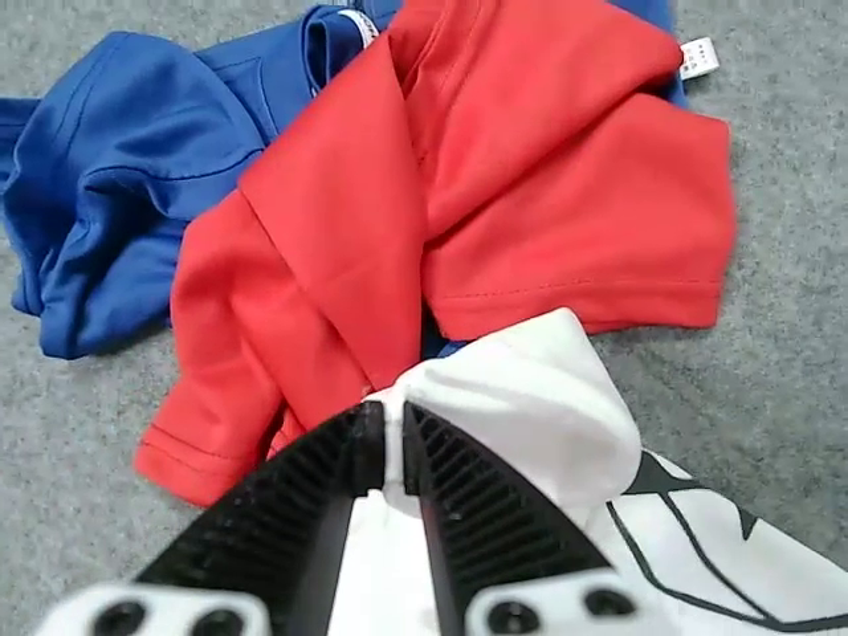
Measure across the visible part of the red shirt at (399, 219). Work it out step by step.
Physical size ≈ 19.3 cm
Opposite edges: (170, 301), (696, 114)
Apparent size = √((696 − 170)² + (301 − 114)²) = 558 px
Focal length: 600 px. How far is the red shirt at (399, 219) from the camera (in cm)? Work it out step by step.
Distance from the camera = focal length × physical size ÷ apparent size = 600 × 19.3 ÷ 558 = 20.8 cm
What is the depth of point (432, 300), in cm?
21.1
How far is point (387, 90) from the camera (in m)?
0.191
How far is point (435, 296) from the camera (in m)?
0.210
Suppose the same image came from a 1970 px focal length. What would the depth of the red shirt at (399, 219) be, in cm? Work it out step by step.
Distance from the camera = focal length × physical size ÷ apparent size = 1970 × 19.3 ÷ 558 = 68.1 cm
